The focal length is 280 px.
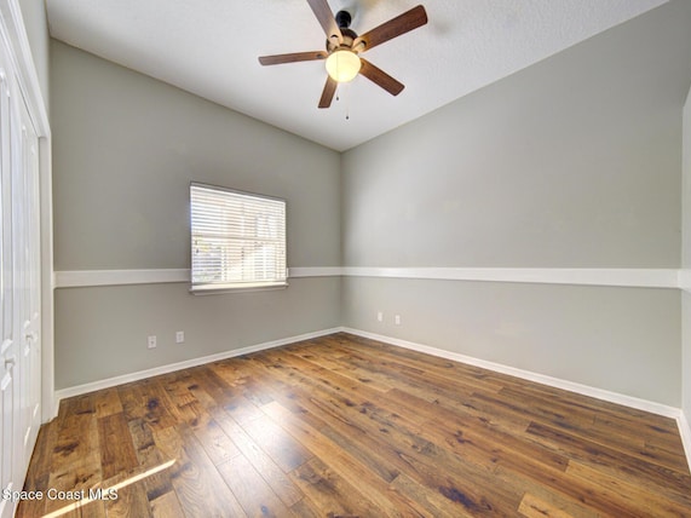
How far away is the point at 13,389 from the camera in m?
1.21

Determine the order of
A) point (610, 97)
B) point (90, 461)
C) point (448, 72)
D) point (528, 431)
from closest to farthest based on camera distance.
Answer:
point (90, 461), point (528, 431), point (610, 97), point (448, 72)

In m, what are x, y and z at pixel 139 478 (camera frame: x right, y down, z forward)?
(-1.05, 1.12, 1.41)

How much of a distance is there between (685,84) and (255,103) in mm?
3524

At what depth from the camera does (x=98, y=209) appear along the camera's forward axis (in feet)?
7.73

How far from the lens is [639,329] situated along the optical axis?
2114mm

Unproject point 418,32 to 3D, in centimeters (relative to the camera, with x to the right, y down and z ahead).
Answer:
(56, -175, 218)

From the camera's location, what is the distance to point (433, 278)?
3306 millimetres

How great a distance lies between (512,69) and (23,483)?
14.5 ft

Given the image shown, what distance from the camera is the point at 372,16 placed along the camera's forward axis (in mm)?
2047

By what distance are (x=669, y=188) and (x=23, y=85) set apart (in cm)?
398

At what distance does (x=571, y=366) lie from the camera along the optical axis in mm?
2386

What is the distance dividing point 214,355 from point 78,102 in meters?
2.59

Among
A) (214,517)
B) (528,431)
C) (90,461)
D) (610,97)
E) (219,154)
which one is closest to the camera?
(214,517)

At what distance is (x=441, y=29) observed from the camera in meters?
2.15

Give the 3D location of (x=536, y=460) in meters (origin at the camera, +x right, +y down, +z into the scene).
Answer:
(1.05, 1.11, 1.57)

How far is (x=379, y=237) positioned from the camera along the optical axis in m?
3.90

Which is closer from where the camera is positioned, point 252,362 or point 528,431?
point 528,431

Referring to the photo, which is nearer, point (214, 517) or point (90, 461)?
point (214, 517)

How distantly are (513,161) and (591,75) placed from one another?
77 cm

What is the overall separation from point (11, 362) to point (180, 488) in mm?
933

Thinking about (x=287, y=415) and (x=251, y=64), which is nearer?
(x=287, y=415)

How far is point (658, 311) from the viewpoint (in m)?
2.05
